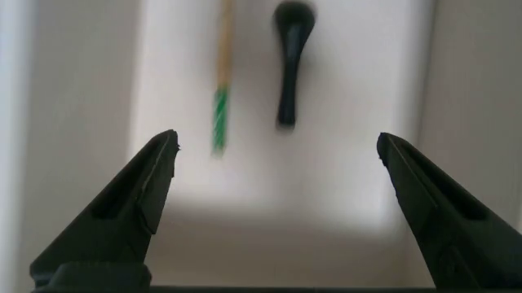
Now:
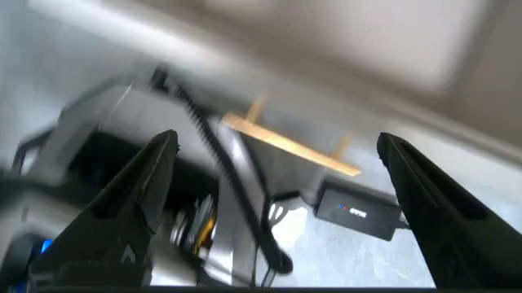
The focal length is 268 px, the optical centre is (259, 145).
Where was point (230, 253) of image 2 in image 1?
out of view
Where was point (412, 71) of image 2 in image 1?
[361, 221]
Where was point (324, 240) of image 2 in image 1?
out of view
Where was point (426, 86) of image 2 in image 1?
[383, 233]
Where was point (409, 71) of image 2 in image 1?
[358, 222]
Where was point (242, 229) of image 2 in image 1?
out of view
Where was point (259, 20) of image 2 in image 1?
[185, 210]
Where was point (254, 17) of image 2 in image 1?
[179, 208]
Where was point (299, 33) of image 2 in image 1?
[230, 213]
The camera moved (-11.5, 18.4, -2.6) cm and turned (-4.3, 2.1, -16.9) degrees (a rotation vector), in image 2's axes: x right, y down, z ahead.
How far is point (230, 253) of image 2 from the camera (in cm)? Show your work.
Same point in image 1: out of view, so can't triangulate
Estimated depth: about 47.9 cm
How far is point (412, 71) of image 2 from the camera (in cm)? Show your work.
Same point in image 1: (361, 221)
Lens distortion: small
With the camera's turn undone = (361, 221) rotated by (4.3, -2.1, 16.9) degrees = (325, 223)
Shift in y = 223 - 71 = 152 px
Pixels from centre = 223 - 145 = 78 px
Depth = (focal length * move down - pixels from centre * move ahead) / shift = (268 * 18.4 - 78 * (-2.6)) / 152 = (4931.2 - (-202.8)) / 152 = 5134 / 152 = 33.8 cm
